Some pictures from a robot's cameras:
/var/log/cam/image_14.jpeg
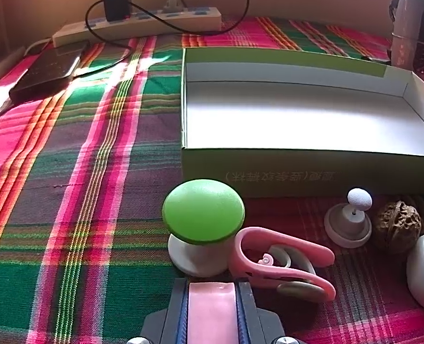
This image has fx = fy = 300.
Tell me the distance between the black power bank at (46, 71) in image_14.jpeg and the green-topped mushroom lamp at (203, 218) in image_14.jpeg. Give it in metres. about 0.284m
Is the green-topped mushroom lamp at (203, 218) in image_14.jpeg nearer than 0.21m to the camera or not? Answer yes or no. yes
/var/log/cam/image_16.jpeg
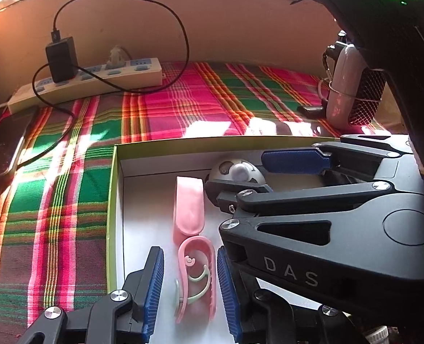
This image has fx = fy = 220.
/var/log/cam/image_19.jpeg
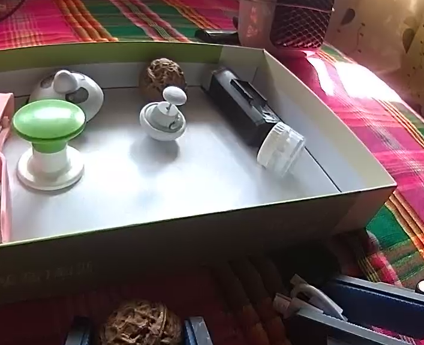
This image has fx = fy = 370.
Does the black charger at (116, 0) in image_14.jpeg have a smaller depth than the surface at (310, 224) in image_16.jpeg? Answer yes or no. no
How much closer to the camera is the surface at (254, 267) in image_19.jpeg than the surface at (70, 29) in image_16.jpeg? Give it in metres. 0.123m
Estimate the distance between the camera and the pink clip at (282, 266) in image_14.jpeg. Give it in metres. about 0.119m
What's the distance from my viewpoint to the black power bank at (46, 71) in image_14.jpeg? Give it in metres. about 0.285m
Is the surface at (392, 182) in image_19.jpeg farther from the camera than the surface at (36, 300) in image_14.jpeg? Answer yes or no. yes
